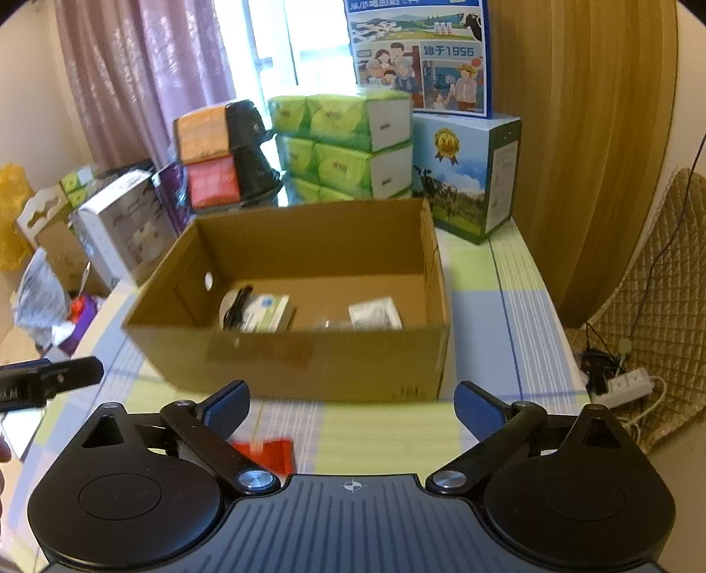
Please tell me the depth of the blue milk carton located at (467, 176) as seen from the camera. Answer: 457 millimetres.
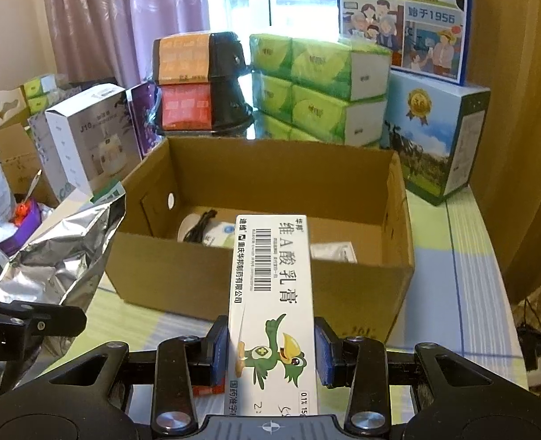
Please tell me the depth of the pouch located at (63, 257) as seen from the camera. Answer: 180 millimetres.
